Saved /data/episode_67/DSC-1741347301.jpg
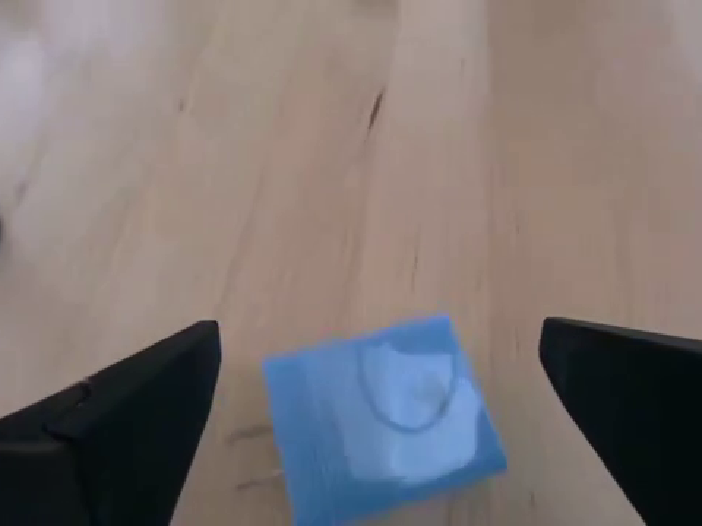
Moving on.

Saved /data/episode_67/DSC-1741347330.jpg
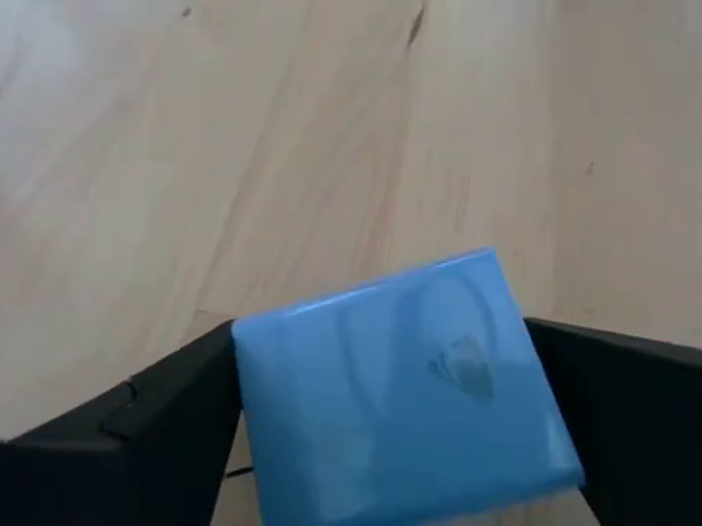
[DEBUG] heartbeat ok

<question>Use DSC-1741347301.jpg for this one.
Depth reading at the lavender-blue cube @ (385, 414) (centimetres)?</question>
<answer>Looks like 12.3 cm.</answer>
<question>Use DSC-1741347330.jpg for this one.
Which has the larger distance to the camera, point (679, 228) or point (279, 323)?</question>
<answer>Point (679, 228), it's more distant.</answer>
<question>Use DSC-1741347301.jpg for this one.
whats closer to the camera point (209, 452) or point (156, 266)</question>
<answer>Point (209, 452) is closest.</answer>
